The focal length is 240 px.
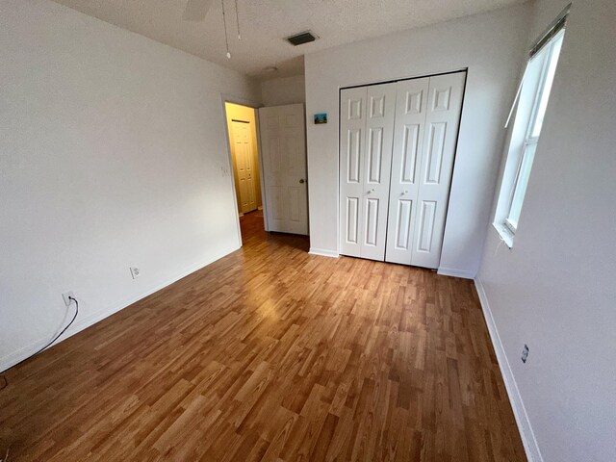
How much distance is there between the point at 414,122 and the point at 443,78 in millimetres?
428

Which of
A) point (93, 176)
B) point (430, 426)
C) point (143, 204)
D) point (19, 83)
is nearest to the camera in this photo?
point (430, 426)

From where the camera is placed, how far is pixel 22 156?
1.66 m

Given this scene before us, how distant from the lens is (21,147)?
165cm

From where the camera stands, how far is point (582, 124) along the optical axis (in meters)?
1.06

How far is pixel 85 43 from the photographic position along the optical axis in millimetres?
1892

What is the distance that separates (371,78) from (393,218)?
1.53 m

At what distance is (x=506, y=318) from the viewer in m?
1.61

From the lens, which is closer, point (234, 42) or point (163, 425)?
point (163, 425)

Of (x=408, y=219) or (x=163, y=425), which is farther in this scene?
(x=408, y=219)

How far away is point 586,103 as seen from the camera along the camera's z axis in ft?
3.48

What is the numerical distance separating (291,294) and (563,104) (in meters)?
2.33

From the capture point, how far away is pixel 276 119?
3.81 meters

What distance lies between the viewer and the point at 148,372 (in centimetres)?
163

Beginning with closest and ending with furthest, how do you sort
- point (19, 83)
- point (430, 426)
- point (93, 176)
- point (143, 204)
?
point (430, 426) → point (19, 83) → point (93, 176) → point (143, 204)

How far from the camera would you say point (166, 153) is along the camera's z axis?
257 cm

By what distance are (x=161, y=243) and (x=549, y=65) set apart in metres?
3.64

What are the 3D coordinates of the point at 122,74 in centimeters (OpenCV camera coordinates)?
(-164, -139, 214)

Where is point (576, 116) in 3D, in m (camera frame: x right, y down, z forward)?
(1.25, -0.53, 1.12)

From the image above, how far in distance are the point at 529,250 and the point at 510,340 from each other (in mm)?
579

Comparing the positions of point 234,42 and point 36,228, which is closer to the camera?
point 36,228

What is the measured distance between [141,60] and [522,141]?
344 centimetres

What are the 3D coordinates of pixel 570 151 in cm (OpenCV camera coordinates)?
(123, -37, 113)
